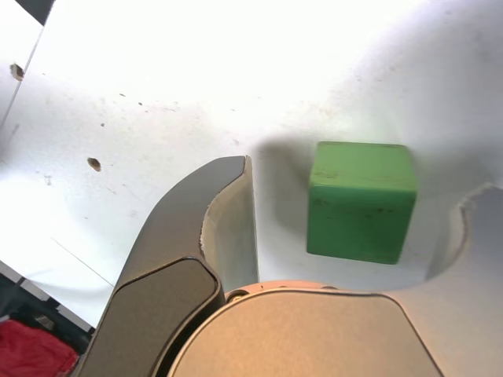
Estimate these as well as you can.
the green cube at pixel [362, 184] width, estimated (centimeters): 4
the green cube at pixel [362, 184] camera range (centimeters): 11
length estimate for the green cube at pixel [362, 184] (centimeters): 5
